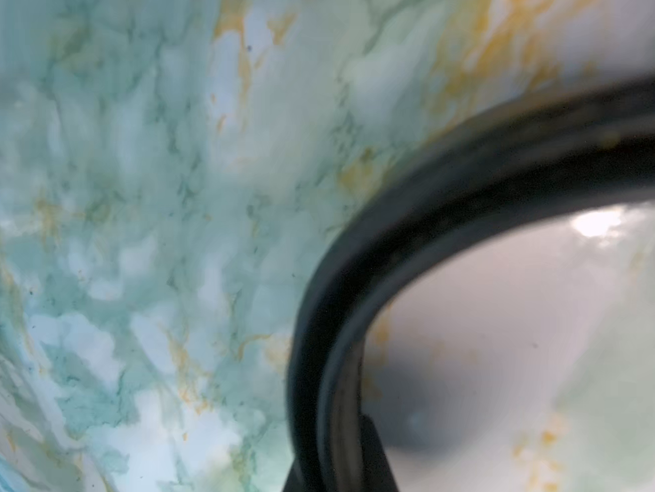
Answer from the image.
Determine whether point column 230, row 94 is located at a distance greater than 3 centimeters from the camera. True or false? True.
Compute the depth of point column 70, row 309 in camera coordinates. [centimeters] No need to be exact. Approximately 12 centimeters.
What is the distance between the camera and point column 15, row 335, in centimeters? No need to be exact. Approximately 14 centimeters.
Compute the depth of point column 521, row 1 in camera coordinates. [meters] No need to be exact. Approximately 0.05 meters.
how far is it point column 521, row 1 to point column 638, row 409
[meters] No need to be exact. Approximately 0.07 meters.
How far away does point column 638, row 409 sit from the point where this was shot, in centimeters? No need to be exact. Approximately 7 centimeters.
